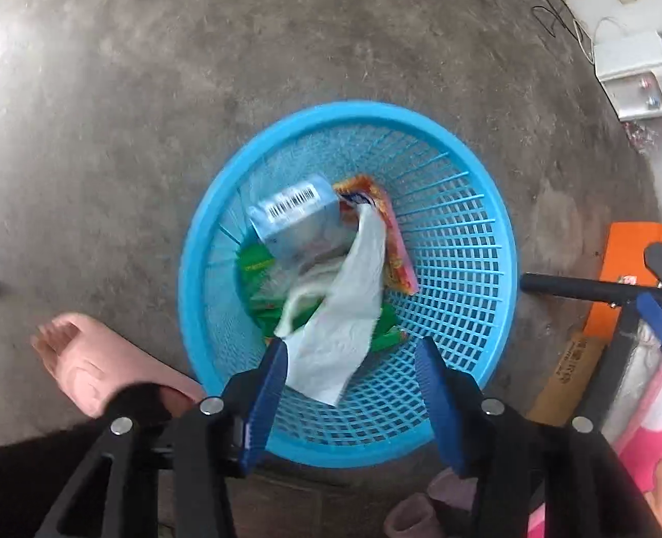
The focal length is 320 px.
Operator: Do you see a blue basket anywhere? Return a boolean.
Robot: True
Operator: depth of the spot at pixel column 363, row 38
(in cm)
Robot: 37.1
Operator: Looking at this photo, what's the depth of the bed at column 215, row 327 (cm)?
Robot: No bed in view
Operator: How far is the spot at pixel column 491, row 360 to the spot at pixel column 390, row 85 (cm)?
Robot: 38.1
